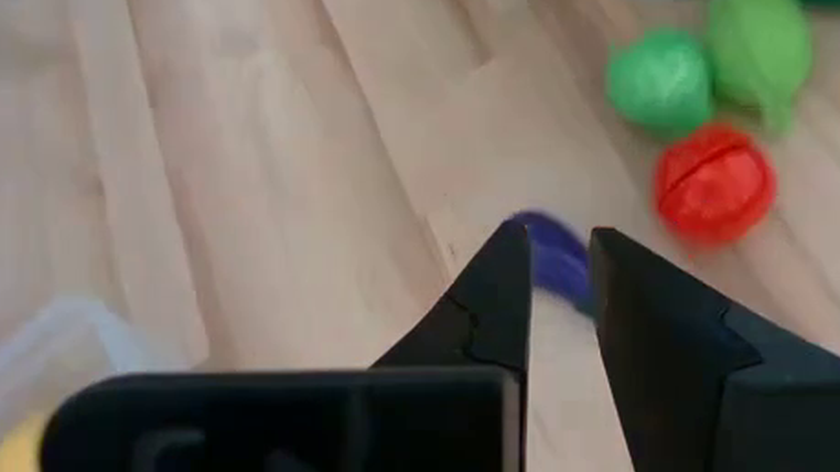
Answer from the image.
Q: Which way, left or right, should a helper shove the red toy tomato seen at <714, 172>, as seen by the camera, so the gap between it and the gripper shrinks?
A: Left.
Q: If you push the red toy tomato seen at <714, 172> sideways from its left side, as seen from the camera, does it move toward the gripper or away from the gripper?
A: Away from the gripper.
